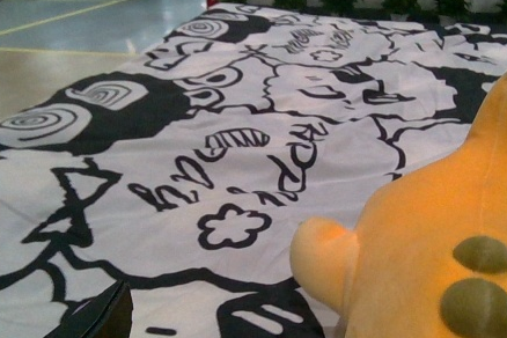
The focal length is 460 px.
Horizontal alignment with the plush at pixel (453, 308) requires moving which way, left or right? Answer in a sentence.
Measured against the claw, the plush at pixel (453, 308) lies right.
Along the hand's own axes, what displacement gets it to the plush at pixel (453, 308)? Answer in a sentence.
It's 4.6 cm to the right, 3.2 cm down and 3.1 cm forward in the gripper's frame.
